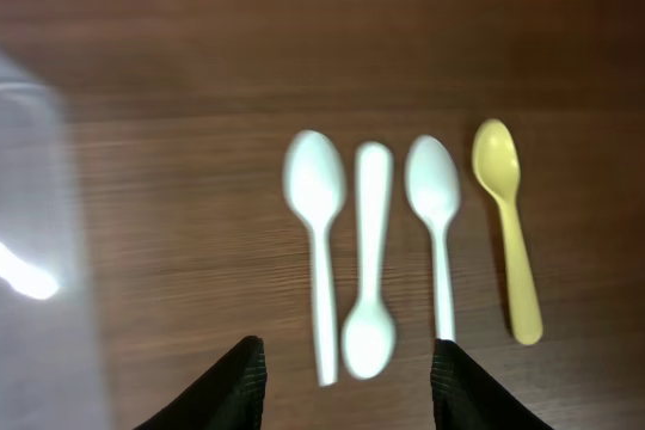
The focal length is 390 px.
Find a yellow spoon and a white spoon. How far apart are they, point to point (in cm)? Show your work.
Yellow spoon: pixel (496, 159), depth ≈ 26.9 cm
White spoon: pixel (312, 179), depth ≈ 25.8 cm
Difference across the image ≈ 12.8 cm
Depth difference = 26.9 - 25.8 = 1.1 cm
Total distance = √(difference across the image² + depth difference²) = √(12.8² + 1.1²) = 12.8 cm
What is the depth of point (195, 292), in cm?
24.9
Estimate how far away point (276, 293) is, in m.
0.256
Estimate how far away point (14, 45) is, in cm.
23.7
